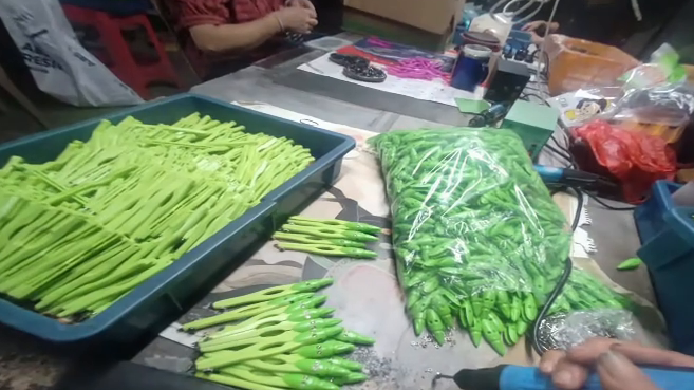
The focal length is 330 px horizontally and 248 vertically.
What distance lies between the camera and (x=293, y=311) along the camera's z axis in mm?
299

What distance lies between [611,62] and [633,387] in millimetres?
1707

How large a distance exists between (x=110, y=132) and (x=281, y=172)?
199 mm

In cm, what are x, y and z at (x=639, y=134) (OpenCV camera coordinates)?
(60.3, -16.8, 66.4)

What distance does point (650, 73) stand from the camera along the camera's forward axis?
0.802 metres

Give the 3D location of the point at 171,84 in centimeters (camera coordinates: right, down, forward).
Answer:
(-103.1, -84.6, 236.3)

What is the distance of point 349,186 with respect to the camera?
20.62 inches

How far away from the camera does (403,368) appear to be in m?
0.262

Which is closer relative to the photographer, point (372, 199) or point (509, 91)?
point (372, 199)

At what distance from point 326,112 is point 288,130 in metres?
0.252

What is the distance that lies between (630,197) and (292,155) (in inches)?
28.72

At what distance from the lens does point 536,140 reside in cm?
60.8

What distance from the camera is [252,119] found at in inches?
22.61

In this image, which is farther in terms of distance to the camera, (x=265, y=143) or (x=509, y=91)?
(x=509, y=91)

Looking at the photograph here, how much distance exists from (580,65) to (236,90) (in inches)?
54.25

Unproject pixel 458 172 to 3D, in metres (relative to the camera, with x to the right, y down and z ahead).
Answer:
(0.146, -0.039, 0.437)

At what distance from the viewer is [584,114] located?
2.809 feet

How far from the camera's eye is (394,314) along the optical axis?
0.317 metres

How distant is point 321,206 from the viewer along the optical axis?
18.83 inches

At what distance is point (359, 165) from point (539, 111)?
1.239 feet
